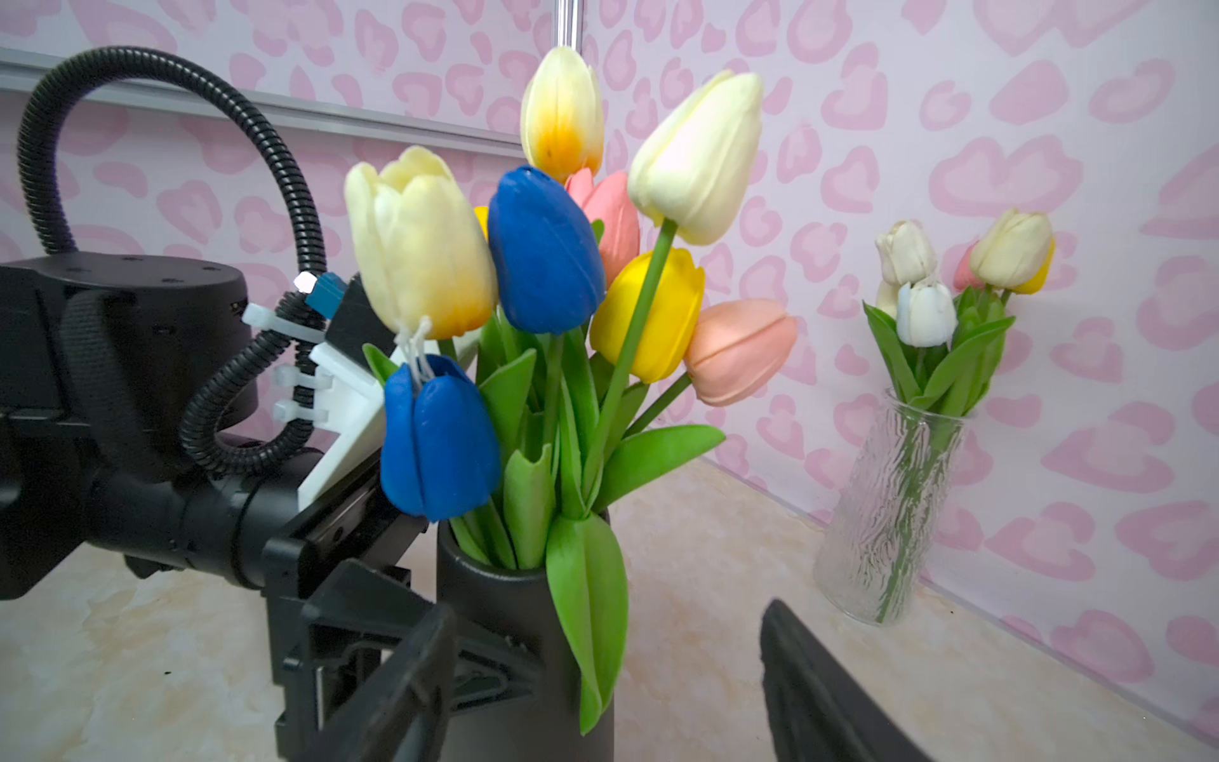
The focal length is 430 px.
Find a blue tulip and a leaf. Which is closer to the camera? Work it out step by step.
Blue tulip: pixel (539, 231), depth ≈ 11.3 cm
Leaf: pixel (654, 451), depth ≈ 16.0 cm
Comparison: 11.3 < 16.0
Closer: blue tulip
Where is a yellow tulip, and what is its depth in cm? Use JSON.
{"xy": [683, 279], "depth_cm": 14.1}
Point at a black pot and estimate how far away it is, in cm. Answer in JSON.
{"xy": [531, 728], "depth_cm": 16.5}
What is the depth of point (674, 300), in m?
0.140
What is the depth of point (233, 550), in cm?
17.3
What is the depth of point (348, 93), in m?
0.543
